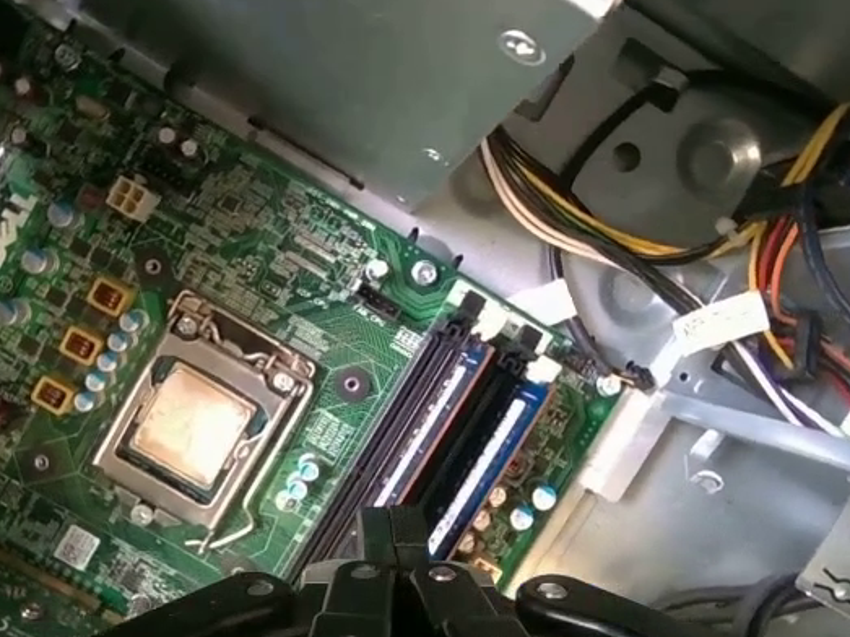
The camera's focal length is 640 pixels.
Is the CPU socket wider than 4 inches in width? Write 1 for yes and 0 for no. 0
Should the motherboard @ x=145, y=374 be slid right or left to be centred horizontally, assuming the camera doesn't move? Right.
